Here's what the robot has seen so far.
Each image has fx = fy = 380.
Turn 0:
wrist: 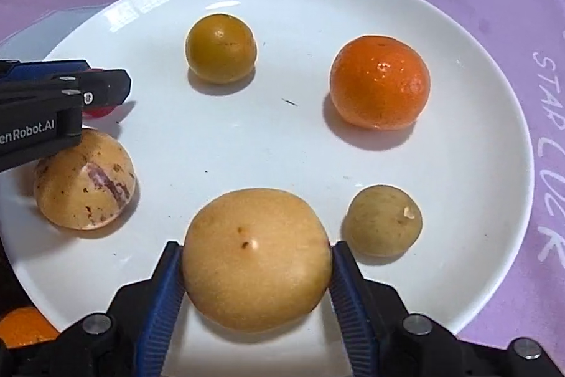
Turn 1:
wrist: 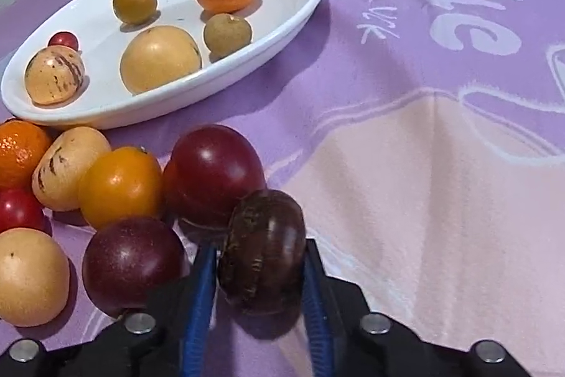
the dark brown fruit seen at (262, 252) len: 39mm
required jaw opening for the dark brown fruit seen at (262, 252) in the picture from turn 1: 25mm
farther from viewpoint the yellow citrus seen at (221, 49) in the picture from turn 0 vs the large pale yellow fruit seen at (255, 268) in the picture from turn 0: the yellow citrus
